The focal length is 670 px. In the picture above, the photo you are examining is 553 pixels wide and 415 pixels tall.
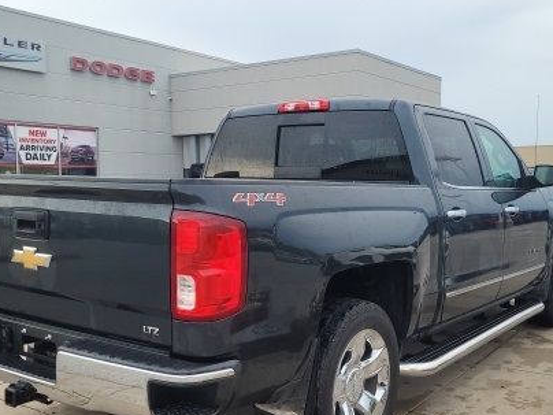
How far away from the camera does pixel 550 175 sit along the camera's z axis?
5.68m

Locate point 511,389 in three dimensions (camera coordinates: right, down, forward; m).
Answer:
(1.65, 1.28, 4.57)

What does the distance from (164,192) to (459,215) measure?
2195mm

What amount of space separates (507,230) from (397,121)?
4.63 feet

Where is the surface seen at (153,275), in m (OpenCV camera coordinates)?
(-0.49, 0.27, 2.66)

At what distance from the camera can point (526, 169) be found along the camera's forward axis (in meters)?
5.97

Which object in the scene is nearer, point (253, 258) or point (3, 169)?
point (253, 258)

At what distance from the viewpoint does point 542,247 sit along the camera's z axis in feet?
18.8

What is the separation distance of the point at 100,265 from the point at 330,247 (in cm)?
103

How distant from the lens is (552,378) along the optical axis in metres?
4.81

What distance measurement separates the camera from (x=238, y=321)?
2.63m

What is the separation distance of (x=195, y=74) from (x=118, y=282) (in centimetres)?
2186

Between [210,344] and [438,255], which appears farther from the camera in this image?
[438,255]

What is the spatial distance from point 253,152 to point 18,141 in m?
16.9

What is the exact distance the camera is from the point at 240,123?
4824mm

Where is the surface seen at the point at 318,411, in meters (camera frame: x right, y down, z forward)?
(0.19, 0.95, 3.04)

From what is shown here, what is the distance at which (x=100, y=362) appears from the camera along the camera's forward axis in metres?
2.63

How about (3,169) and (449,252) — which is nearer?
(449,252)

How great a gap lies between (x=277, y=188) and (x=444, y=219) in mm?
1532

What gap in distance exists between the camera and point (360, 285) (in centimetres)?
365

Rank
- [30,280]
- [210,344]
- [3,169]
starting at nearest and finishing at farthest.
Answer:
[210,344] < [30,280] < [3,169]

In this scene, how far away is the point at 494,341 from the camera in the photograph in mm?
5895

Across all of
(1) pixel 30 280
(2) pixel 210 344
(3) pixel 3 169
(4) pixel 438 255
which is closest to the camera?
(2) pixel 210 344
